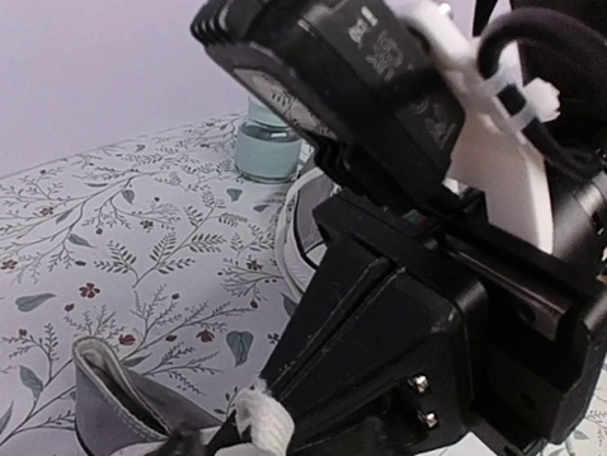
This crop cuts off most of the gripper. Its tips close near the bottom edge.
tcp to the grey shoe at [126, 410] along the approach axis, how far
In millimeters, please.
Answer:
Roughly 54 mm.
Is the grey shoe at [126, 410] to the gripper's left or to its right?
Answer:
Left.
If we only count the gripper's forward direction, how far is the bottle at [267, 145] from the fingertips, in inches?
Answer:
Roughly 16.7 in.
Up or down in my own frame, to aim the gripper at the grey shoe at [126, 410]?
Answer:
Down.
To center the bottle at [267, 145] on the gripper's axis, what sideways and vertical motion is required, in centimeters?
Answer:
Left by 1.9 cm, down by 4.7 cm.
